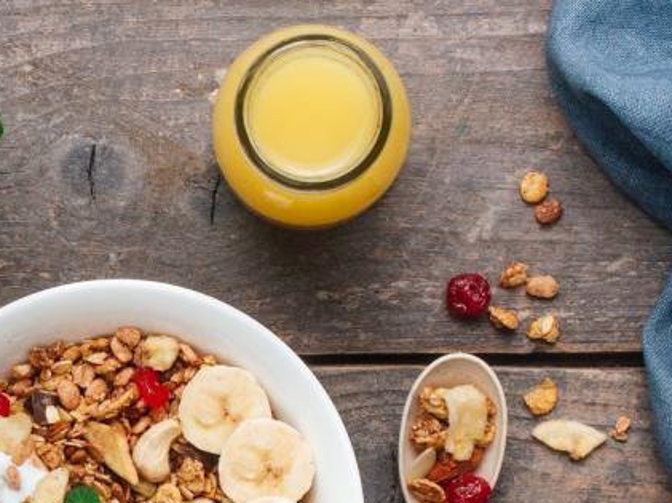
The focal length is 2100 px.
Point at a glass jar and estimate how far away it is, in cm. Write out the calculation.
Position in the image: (310, 125)
Edges: (273, 221), (345, 31)
Size in the image = sqrt((345 - 273)**2 + (221 - 31)**2) = 203 px
Real size ~ 6.7 cm
Distance = focal length * real size / size in the image = 2100 * 6.7 / 203 = 69.3 cm
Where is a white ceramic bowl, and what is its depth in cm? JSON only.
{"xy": [323, 500], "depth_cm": 69.0}
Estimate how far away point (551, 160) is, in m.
0.730
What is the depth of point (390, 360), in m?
0.735
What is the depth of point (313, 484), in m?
0.694
